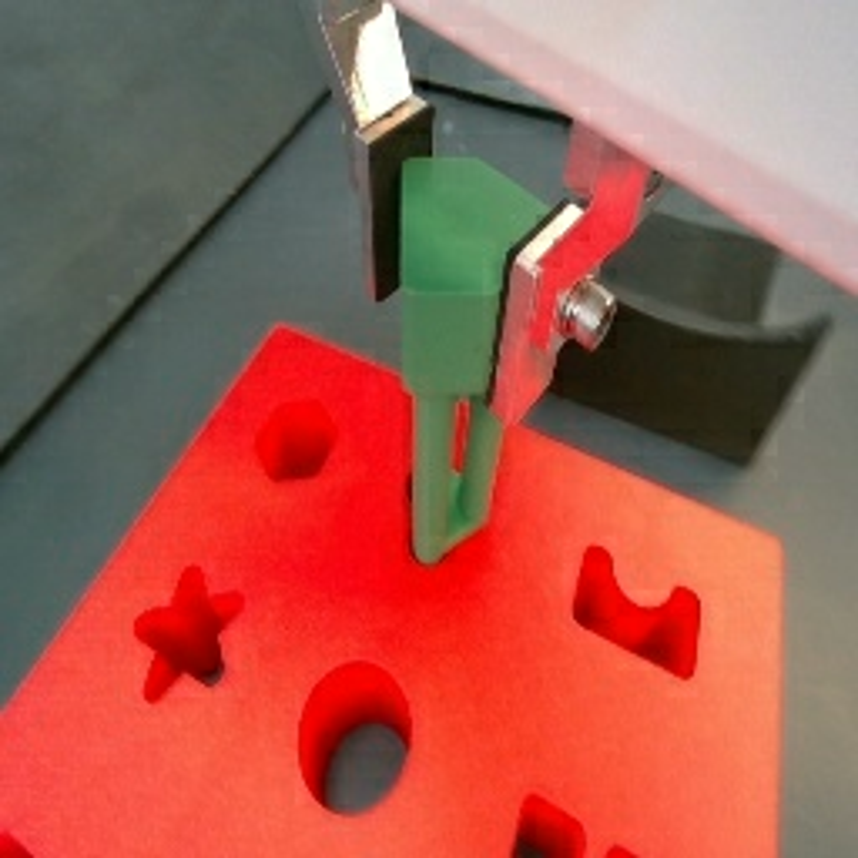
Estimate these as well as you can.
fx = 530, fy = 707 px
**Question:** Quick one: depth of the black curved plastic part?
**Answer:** 25.4 centimeters

